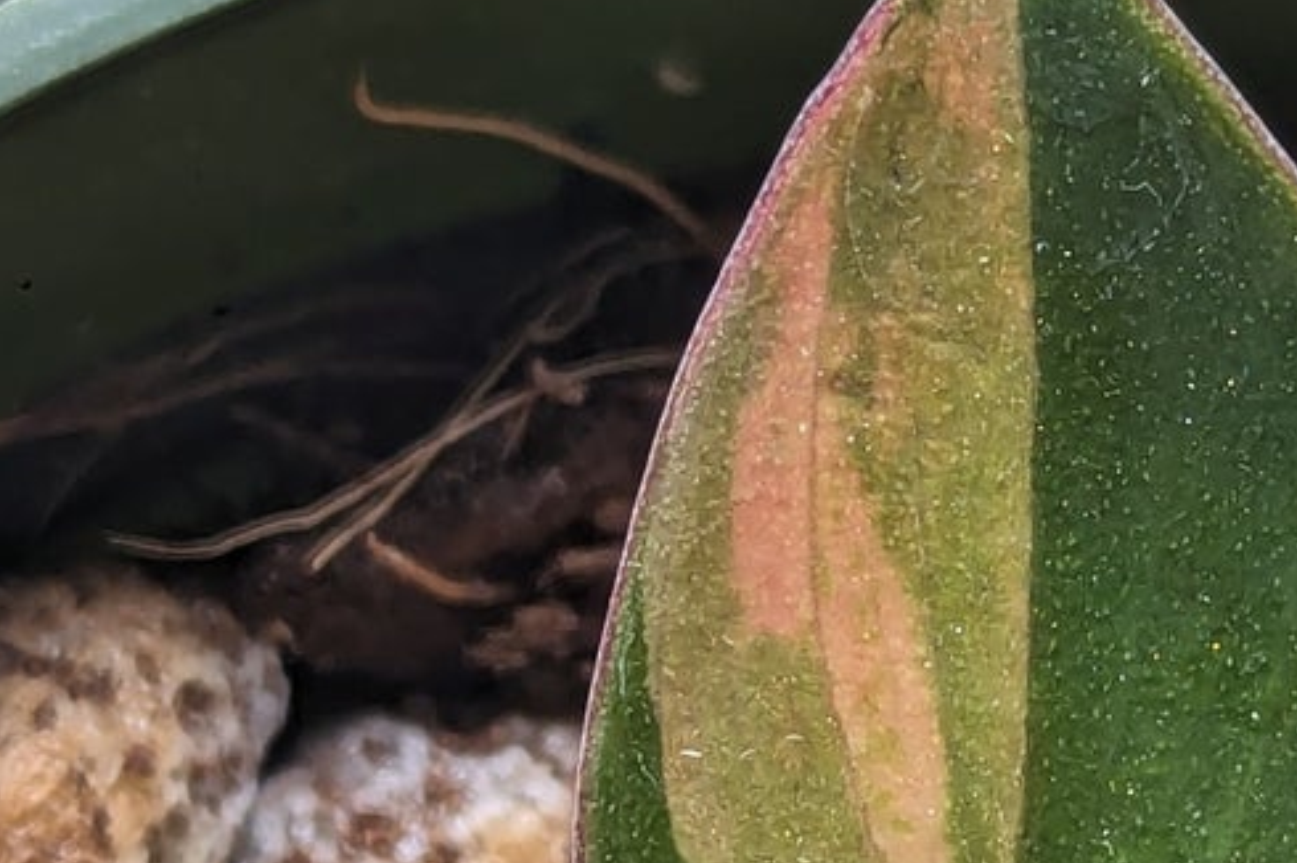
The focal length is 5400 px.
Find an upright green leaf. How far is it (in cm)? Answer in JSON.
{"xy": [1044, 771], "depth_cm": 13.7}
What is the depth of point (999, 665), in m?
0.136
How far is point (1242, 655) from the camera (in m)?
0.136
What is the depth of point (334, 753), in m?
0.176
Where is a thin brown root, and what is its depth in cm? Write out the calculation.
Position in the image: (541, 152)
Opposite edges: (353, 80), (718, 239)
Size in pixels = sqrt((718 - 353)^2 + (239 - 80)^2) = 398 px
True size: about 1.3 cm
Distance from the camera = focal length * true size / size in pixels = 5400 * 1.3 / 398 = 17.6 cm
